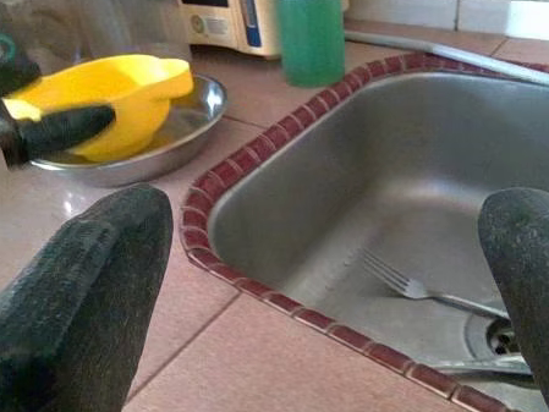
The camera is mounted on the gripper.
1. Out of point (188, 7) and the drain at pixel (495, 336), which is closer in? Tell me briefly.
The drain at pixel (495, 336) is nearer the lens.
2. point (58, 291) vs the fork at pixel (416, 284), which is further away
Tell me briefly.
the fork at pixel (416, 284)
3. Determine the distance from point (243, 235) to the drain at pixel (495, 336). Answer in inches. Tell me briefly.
Best guess: 8.8 in.
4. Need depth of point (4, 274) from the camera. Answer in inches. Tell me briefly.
Point (4, 274) sits about 11.9 in away.
